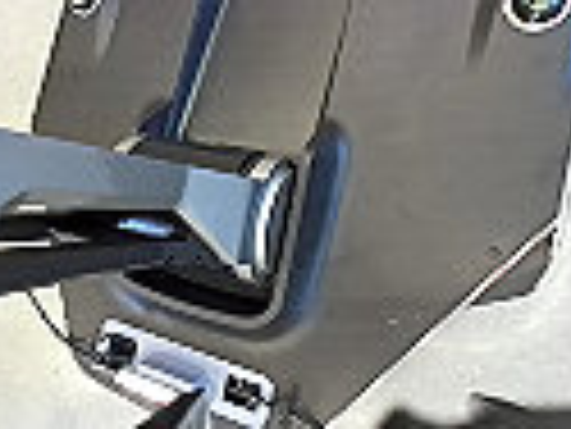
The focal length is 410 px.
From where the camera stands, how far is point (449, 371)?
25.36 inches

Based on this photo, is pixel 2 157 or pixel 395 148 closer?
pixel 2 157

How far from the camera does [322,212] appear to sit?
1.303ft

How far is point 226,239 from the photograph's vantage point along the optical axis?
0.336 meters

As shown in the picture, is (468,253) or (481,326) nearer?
(468,253)

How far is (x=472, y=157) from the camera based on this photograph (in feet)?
1.240

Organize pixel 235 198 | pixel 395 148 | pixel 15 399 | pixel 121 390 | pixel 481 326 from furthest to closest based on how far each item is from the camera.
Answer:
pixel 15 399
pixel 481 326
pixel 121 390
pixel 395 148
pixel 235 198

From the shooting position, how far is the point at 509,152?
1.213 ft

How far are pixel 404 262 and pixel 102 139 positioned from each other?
39.7 centimetres

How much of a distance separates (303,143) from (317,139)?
0.056 m

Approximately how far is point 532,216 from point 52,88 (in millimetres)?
599

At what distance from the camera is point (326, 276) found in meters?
0.398

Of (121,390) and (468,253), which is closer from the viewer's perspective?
(468,253)

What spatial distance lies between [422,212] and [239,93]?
0.264 m

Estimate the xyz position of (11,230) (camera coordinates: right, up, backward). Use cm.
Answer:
(-16.9, -1.0, -25.2)

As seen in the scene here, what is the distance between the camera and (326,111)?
1.387 ft

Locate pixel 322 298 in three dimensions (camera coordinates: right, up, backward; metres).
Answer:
(0.035, -0.081, -0.396)

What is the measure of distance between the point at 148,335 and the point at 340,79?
353 mm

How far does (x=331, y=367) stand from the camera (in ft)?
1.274

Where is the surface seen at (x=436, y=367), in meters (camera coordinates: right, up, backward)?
(0.237, -0.241, -0.650)

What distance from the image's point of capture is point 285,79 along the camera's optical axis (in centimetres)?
48.7

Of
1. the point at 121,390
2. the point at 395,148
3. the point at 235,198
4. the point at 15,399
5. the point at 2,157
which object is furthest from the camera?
the point at 15,399

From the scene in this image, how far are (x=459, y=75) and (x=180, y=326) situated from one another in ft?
1.268
